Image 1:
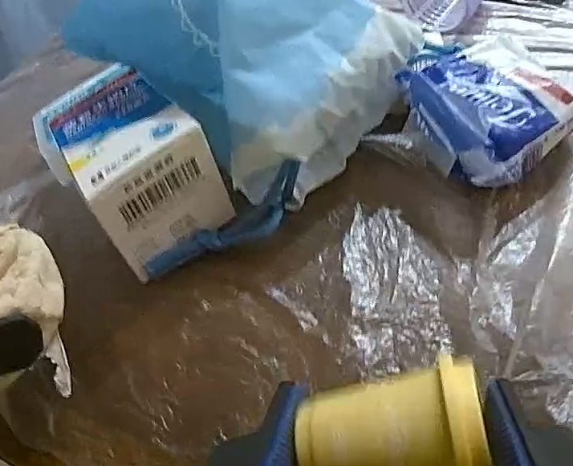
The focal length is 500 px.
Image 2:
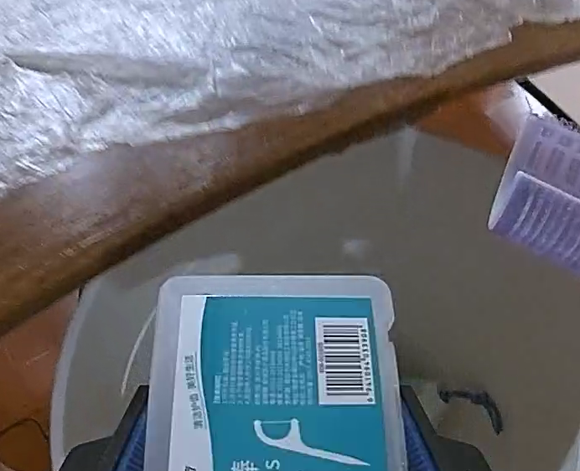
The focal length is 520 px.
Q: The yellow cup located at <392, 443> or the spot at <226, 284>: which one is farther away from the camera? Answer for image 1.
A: The spot at <226, 284>
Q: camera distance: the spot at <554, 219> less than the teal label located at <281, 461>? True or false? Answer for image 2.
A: False
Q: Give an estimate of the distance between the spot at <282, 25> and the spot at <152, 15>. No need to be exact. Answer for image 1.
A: 5 centimeters
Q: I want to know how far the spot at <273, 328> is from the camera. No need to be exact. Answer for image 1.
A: 16 centimeters
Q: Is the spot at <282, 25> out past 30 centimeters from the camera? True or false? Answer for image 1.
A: False
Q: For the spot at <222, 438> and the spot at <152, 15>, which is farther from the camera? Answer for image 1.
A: The spot at <152, 15>
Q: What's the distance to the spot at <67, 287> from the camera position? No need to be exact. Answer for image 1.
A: 19 centimeters
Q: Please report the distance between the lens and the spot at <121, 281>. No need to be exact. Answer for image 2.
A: 19 centimeters
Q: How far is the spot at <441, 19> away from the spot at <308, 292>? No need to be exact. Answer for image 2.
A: 12 centimeters
